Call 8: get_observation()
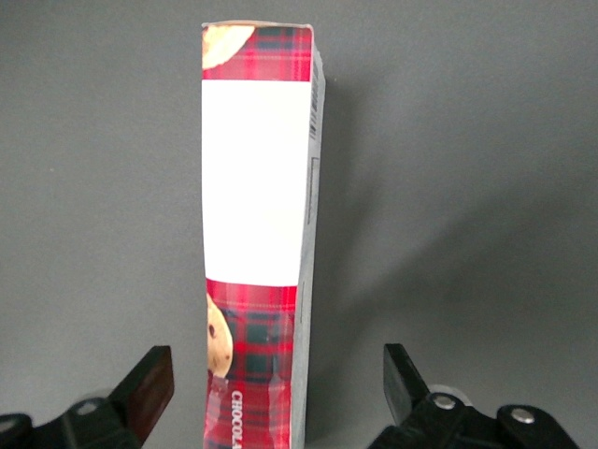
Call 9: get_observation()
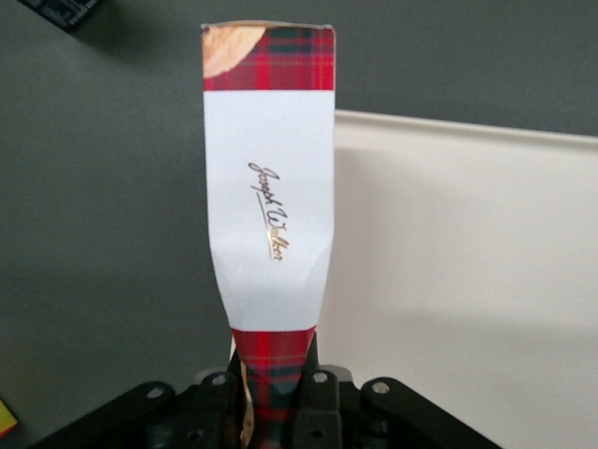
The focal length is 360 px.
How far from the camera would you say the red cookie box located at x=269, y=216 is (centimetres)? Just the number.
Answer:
12
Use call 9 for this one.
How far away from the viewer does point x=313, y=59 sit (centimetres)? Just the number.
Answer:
11
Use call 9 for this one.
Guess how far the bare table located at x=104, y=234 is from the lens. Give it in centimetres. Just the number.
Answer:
27
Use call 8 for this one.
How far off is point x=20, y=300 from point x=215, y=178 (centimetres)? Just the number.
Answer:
21
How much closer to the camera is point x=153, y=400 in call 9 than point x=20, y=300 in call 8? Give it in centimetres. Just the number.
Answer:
15
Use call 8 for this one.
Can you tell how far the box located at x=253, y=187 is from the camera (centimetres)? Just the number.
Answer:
13
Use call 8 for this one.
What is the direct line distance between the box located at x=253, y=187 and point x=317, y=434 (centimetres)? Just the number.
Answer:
19
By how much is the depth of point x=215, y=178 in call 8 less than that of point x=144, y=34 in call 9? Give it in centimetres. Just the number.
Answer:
13
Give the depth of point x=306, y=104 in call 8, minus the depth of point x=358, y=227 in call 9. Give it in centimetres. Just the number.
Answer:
-13
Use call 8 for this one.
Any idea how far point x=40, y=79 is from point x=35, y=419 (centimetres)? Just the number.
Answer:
24
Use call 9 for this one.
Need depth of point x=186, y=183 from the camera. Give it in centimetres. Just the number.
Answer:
27
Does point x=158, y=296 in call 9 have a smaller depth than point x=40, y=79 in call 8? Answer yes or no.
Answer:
No
